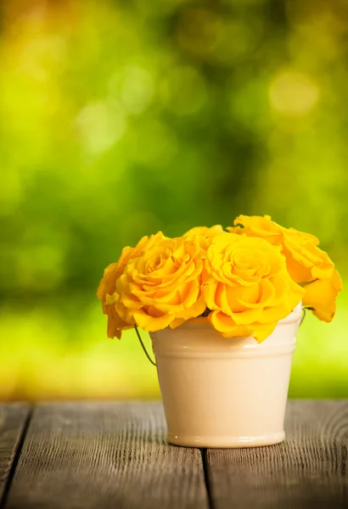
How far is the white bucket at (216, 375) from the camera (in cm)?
138.9
